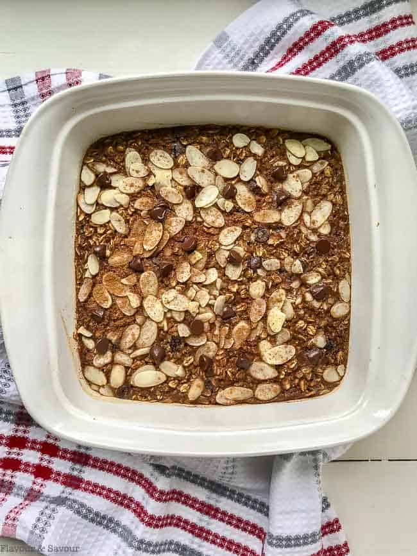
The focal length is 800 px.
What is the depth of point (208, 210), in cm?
54.4
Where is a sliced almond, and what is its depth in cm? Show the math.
Location: (147, 378)
Edge pixels: (130, 379), (166, 376)
Span in the image = sqrt((166 - 130)**2 + (379 - 376)**2) = 36 px
Physical span ~ 2.5 cm
Depth = focal length * physical span / span in the image = 800 * 2.5 / 36 = 55.6 cm
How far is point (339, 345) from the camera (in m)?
0.55
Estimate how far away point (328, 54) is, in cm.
55.6
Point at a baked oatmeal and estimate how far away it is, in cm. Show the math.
Location: (212, 266)
Edge pixels: (175, 127), (250, 403)
Span in the image = sqrt((250 - 175)**2 + (403 - 127)**2) = 286 px
Physical span ~ 19.4 cm
Depth = focal length * physical span / span in the image = 800 * 19.4 / 286 = 54.3 cm
